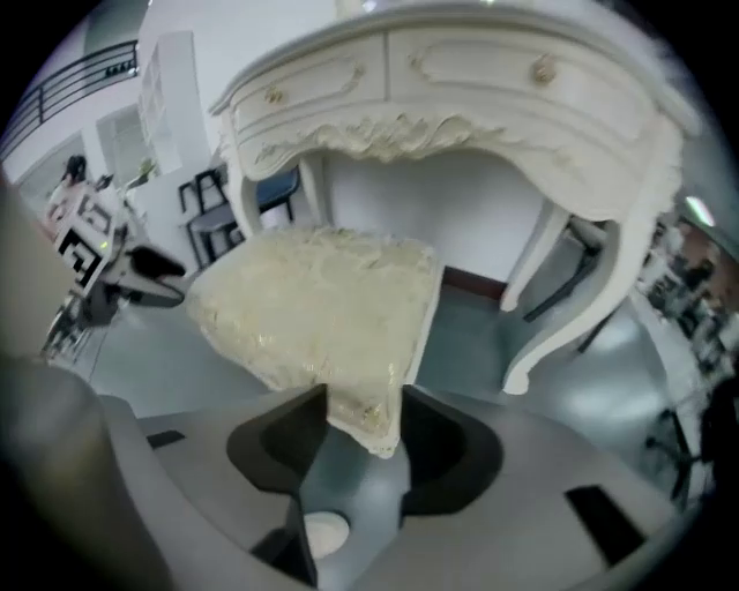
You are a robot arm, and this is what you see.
If I'm looking through this camera, how far away is the point at (484, 345)?
A) 79.9 centimetres
B) 52.7 centimetres
C) 34.8 centimetres
B)
For the point at (483, 296) and the point at (507, 180), whose distance to the camera is larger?
A) the point at (483, 296)
B) the point at (507, 180)
A)
Can you tell if the point at (413, 234) is closer to the camera than the point at (468, 383)?
A) Yes
B) No
B)
Camera-to-point at (520, 231) range?
A) 26.3 centimetres
B) 50.3 centimetres
C) 184.3 centimetres
D) 96.3 centimetres
B)
what depth is the point at (477, 261) at
A) 65.5 centimetres
B) 121.0 centimetres
C) 35.5 centimetres
D) 223.5 centimetres
A)
Determine the distance from the point at (483, 296) to the point at (477, 261).
A) 15.5 centimetres
B) 26.0 centimetres
A)
Please estimate how far the point at (507, 180) lies from the point at (484, 345).
A) 31.7 centimetres
B) 193.6 centimetres
C) 106.0 centimetres
D) 58.0 centimetres
D)
